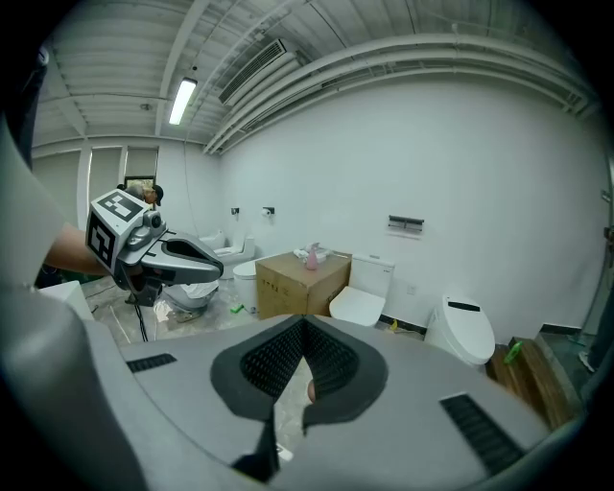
Which is farther out, point [248, 124] or point [208, 196]? Point [208, 196].
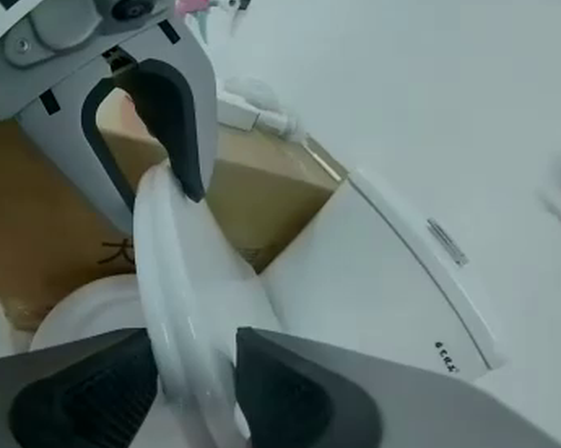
Which is farther out, point [10, 67] or point [386, 267]? Point [386, 267].
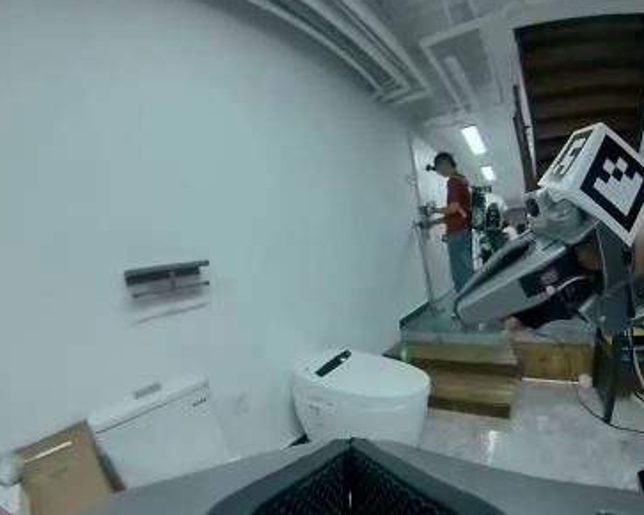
Which is farther out, point [380, 98] or point [561, 414]? Point [380, 98].
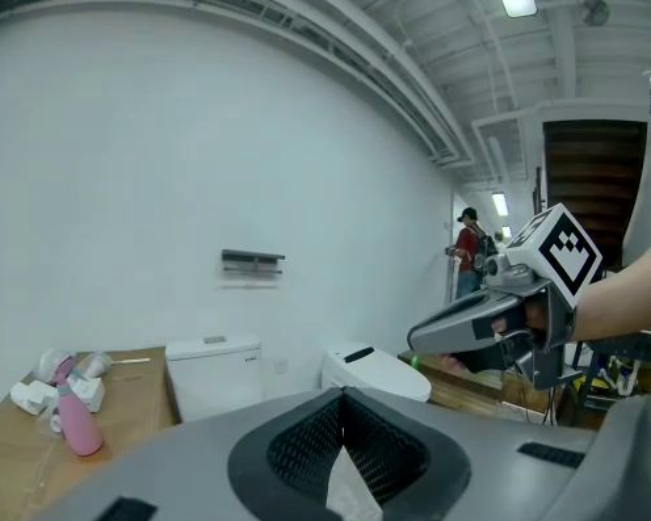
Which is farther out, point [267, 347] or point [378, 131]? Point [378, 131].
